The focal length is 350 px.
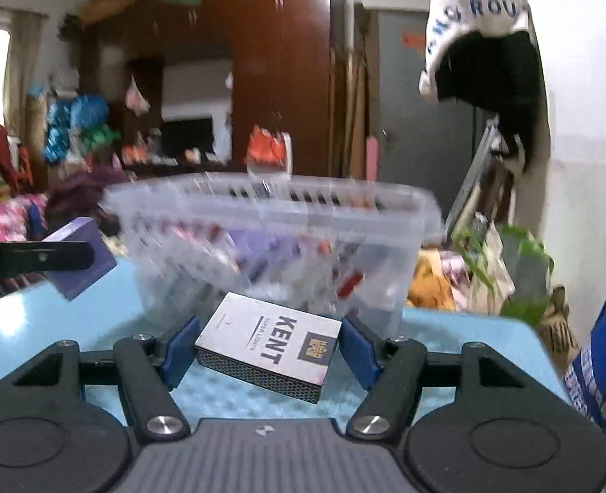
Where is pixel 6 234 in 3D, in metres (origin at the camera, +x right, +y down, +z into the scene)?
(-1.240, -0.044, 1.093)

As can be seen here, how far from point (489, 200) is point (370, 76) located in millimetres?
1556

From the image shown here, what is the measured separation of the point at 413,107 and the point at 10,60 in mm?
3884

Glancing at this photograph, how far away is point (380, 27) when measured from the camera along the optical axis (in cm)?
232.8

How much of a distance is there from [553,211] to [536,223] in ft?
0.528

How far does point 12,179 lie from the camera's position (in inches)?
91.30

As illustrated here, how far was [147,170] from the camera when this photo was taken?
9.410ft

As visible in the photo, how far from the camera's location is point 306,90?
2323mm

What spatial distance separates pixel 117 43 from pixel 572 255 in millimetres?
3714

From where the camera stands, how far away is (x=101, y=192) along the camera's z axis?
4.192 ft

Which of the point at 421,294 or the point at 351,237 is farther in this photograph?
the point at 421,294

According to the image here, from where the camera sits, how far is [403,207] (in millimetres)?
355

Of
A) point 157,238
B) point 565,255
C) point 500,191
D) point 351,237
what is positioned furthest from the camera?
point 500,191

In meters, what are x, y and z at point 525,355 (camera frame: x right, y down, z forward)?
(0.212, 0.103, 0.273)

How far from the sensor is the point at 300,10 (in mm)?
2154

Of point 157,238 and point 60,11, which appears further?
point 60,11

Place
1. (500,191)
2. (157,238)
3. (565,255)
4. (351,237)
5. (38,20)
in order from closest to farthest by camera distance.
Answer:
(351,237)
(157,238)
(565,255)
(500,191)
(38,20)

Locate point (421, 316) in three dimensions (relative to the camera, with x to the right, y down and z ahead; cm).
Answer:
(12.8, 7.4, 35.7)

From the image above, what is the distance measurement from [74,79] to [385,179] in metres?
3.286

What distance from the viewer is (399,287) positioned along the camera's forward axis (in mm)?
228

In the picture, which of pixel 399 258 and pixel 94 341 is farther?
pixel 94 341

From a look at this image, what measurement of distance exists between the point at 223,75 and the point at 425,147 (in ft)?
6.164

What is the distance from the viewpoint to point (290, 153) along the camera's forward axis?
247.9cm
